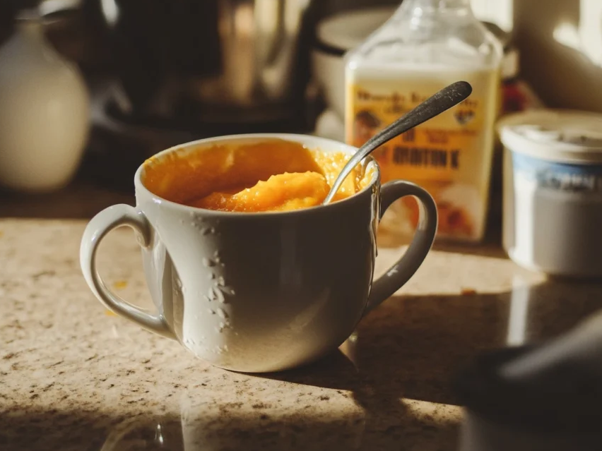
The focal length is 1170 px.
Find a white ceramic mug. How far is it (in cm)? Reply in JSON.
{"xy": [259, 267], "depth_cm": 46.1}
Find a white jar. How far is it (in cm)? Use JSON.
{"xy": [27, 112], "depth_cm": 68.3}
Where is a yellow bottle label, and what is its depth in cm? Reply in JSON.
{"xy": [432, 147], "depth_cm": 60.9}
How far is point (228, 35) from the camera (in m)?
0.654
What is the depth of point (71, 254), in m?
0.629
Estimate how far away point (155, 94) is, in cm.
68.2
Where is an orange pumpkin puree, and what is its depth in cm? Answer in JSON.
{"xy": [251, 176], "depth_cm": 54.5}
